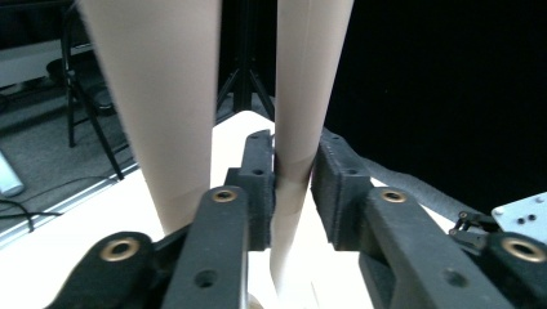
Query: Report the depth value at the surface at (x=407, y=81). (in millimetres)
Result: 1136 millimetres.
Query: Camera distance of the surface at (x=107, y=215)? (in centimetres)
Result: 40.9 centimetres.
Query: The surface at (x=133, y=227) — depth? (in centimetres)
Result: 40.0 centimetres.
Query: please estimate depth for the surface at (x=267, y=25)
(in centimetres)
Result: 141.9 centimetres.
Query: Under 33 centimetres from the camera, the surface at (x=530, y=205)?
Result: Yes.
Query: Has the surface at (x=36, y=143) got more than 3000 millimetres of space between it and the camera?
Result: No.
